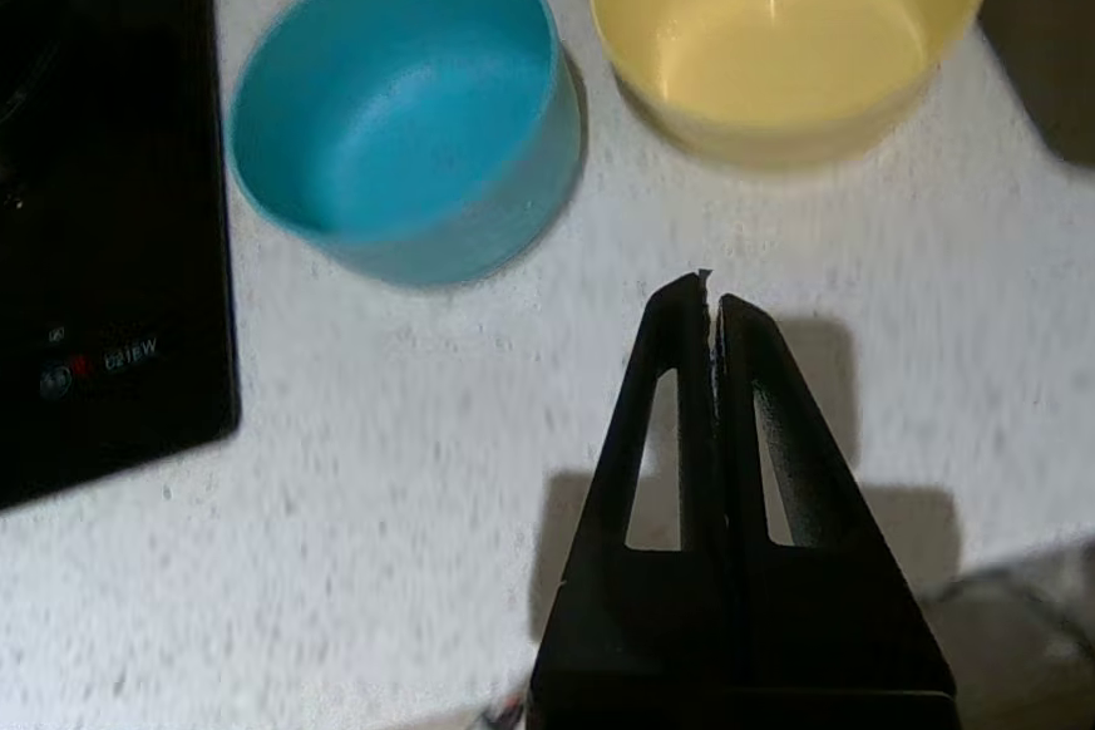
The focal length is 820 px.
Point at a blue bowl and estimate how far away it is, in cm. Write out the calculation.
Pixel: (410, 113)
Endpoints: (275, 22), (569, 201)
Size in pixels = √((569 − 275)² + (201 − 22)²) = 344 px
True size ≈ 12.4 cm
Depth = focal length × true size ÷ size in pixels = 820 × 12.4 ÷ 344 = 29.6 cm
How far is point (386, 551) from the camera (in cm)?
25.7
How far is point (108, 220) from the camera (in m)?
0.322
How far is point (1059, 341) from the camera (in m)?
0.238
